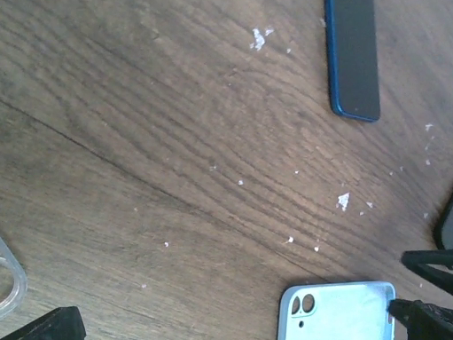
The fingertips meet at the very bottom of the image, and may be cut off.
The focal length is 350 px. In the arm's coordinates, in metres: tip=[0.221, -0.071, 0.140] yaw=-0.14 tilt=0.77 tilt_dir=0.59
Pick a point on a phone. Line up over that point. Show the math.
Phone: at (350, 16)
Spot straight below the gripper: (111, 268)
Gap right in the picture ≈ 0.218 m
Gap up in the picture ≈ 0.223 m
Picture right, in the arm's axes = (cos(yaw), sin(yaw)) = (cos(-0.14), sin(-0.14)) = (0.990, -0.140)
Picture up, in the arm's axes = (-sin(yaw), cos(yaw)) = (0.140, 0.990)
Move = gap right * picture right + gap up * picture up = 0.218 * (0.990, -0.140) + 0.223 * (0.140, 0.990) = (0.247, 0.190) m
New position = tip + move = (0.221, -0.071) + (0.247, 0.190) = (0.468, 0.119) m
Length of the move = sqrt(0.247^2 + 0.190^2) = 0.312 m
Lined up before moving (within 0.02 m)? 0.312 >= 0.02, so no
